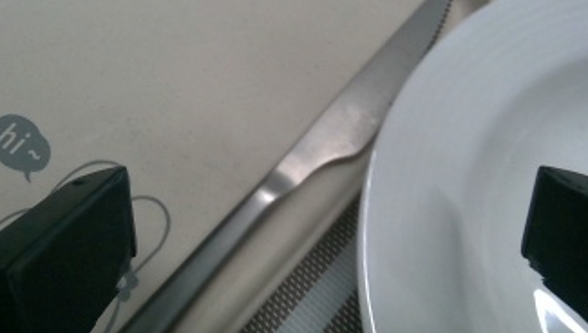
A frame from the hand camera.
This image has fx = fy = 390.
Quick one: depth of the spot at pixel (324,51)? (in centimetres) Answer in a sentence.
The estimated depth of the spot at pixel (324,51) from the camera is 16.5 centimetres.
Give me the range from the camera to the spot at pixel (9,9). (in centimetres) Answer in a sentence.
The estimated depth of the spot at pixel (9,9) from the camera is 17.6 centimetres.
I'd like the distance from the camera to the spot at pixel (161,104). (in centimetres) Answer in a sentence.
The estimated depth of the spot at pixel (161,104) from the camera is 15.8 centimetres.
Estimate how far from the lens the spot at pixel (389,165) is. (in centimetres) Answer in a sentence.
The spot at pixel (389,165) has a depth from the camera of 11.5 centimetres.
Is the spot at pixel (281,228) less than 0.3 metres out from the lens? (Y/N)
Y
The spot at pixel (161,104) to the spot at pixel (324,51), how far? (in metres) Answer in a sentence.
The segment joining the spot at pixel (161,104) and the spot at pixel (324,51) has a length of 0.071 metres.
